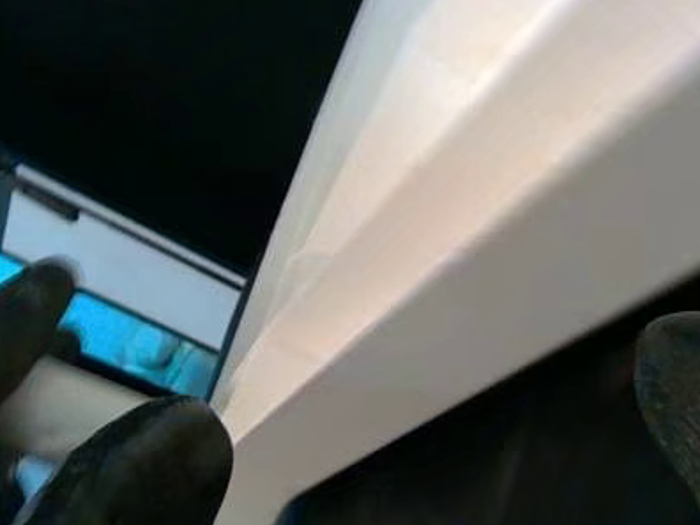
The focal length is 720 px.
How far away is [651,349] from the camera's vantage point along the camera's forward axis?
9.6cm

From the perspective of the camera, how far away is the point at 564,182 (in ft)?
0.39

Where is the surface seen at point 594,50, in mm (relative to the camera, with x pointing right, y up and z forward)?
(36, 31, 107)

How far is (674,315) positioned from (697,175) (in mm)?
28

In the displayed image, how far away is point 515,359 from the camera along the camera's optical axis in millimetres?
162

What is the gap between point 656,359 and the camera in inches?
3.68

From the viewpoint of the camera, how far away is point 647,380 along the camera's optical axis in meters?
0.10

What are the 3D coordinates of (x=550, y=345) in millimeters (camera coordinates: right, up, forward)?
(44, -18, 154)

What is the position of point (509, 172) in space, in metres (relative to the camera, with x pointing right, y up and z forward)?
(0.028, 0.016, 0.126)

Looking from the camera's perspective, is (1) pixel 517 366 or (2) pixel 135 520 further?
(1) pixel 517 366

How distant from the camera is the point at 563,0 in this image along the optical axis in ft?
0.36

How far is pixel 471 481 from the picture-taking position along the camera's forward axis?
0.615 feet

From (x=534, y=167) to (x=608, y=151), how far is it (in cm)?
1.3

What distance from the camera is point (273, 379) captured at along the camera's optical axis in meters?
0.22

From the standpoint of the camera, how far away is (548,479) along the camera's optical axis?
16.1 cm

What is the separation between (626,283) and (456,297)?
0.111 ft

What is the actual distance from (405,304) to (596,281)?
41 mm

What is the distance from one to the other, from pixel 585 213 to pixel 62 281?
210 millimetres

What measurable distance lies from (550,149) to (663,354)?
41 mm
